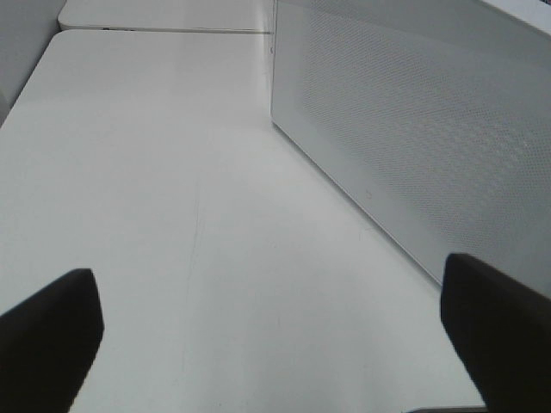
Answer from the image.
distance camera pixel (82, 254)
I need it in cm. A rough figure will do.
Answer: 42
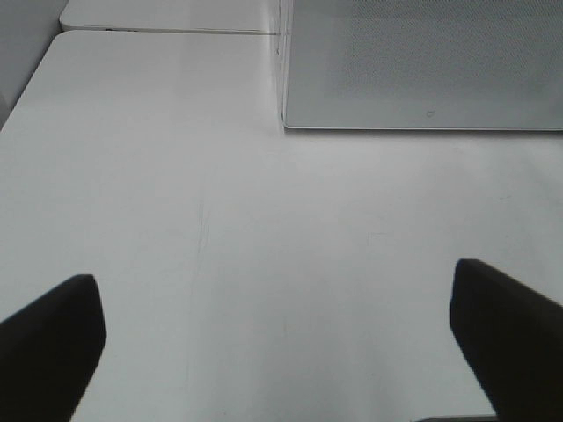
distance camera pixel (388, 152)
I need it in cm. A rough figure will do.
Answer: 53
